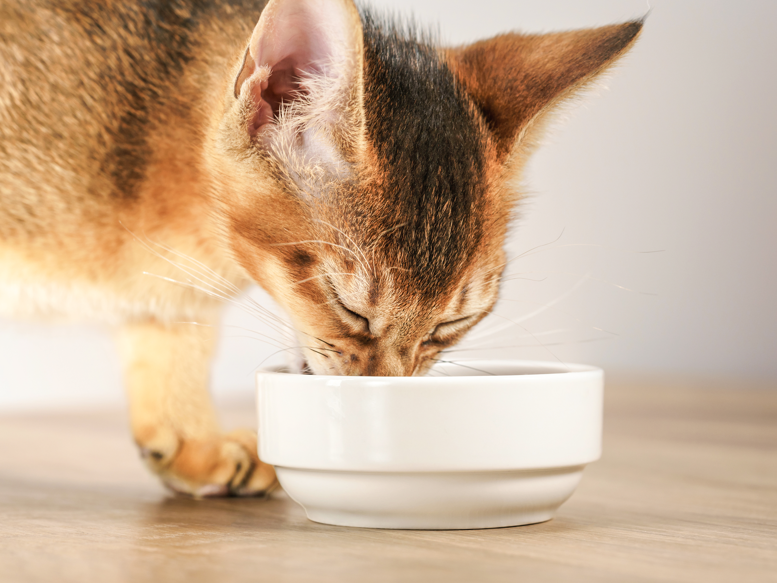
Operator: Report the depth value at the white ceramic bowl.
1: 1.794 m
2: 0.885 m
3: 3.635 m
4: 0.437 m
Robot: 4
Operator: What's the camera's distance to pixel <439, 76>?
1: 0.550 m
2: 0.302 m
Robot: 1
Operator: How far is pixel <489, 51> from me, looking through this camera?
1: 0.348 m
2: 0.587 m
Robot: 2
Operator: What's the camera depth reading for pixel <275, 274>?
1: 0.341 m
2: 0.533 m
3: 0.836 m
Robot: 2
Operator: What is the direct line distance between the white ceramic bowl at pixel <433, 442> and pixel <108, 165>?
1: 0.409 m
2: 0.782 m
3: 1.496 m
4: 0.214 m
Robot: 4
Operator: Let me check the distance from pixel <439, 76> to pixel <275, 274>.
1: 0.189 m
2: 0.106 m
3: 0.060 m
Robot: 2
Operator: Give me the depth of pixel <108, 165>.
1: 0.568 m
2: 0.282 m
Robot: 1
